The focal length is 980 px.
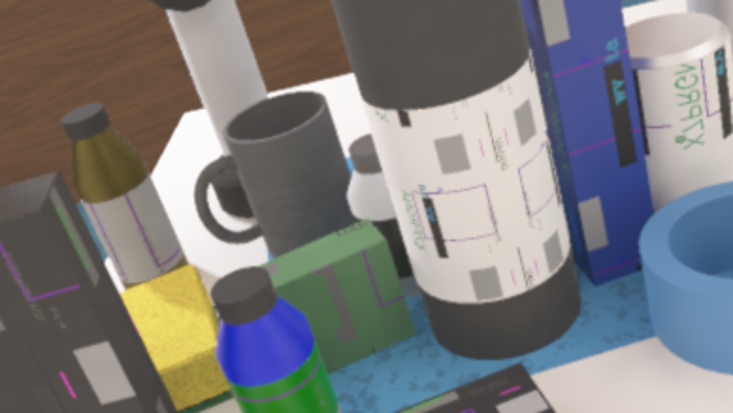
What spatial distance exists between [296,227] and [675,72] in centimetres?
26.8

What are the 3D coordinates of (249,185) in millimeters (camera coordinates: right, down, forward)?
(-79, -14, 663)

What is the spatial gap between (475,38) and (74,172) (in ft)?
1.088

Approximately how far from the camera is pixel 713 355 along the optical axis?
0.480 meters

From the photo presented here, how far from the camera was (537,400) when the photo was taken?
462mm

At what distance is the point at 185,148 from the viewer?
0.925 meters

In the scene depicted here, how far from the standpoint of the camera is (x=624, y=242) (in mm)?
559

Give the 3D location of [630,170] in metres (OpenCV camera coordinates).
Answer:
(0.143, -0.019, 0.540)

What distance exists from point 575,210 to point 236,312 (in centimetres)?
20.6

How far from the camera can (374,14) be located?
1.468ft

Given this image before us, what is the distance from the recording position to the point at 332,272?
0.541 meters

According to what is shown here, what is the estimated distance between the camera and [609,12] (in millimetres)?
497

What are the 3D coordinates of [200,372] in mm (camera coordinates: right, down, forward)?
(-95, 95, 558)

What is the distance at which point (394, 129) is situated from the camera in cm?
48.0

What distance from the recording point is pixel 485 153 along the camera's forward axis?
18.74 inches
